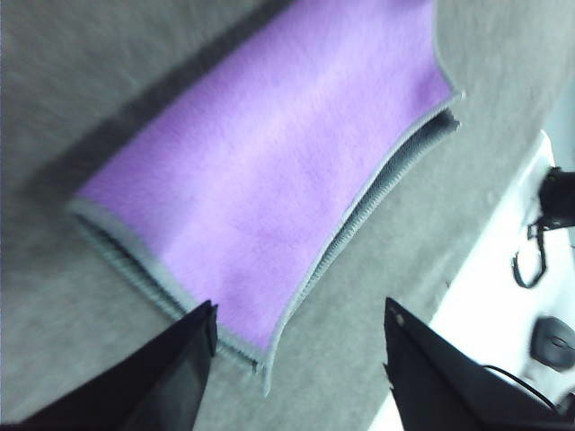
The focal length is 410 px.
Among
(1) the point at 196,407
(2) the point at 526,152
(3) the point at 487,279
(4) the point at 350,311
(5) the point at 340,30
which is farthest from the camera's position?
(2) the point at 526,152

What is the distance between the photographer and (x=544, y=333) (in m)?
0.507

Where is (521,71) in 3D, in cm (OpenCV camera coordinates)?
(22.7, -14.7, 42.0)

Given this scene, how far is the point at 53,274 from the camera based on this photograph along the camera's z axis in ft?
0.503

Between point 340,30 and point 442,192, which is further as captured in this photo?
point 442,192

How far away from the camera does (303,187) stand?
219 mm

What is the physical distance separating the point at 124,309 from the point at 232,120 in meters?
0.091

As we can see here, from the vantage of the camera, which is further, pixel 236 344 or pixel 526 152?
pixel 526 152

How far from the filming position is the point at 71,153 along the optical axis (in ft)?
0.501

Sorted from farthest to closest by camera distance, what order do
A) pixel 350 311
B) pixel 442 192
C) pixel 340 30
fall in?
pixel 442 192, pixel 350 311, pixel 340 30

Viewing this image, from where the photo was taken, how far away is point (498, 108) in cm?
39.2

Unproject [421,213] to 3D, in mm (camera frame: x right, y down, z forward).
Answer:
(97, -1, 321)

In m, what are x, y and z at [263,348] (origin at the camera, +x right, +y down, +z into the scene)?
(-0.017, 0.065, 0.200)

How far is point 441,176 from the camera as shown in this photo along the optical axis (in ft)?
1.102

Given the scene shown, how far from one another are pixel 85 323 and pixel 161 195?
0.062m

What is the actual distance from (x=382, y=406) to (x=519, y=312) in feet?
0.849

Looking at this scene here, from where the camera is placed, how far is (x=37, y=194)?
0.482 ft

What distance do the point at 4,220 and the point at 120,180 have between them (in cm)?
4.2

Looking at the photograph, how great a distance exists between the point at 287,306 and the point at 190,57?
12.8 centimetres

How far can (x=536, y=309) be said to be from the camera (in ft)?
1.688

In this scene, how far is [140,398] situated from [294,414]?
0.639ft

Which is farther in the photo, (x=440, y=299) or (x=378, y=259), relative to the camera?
(x=440, y=299)

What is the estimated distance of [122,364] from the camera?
8.7cm
